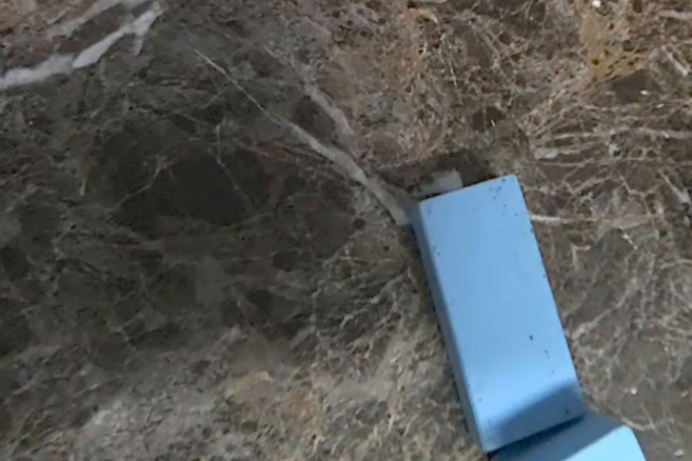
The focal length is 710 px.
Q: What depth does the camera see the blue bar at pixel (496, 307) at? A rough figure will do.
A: In this image, the depth of the blue bar at pixel (496, 307) is roughly 7in.
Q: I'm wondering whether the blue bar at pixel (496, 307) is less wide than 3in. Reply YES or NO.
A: YES.
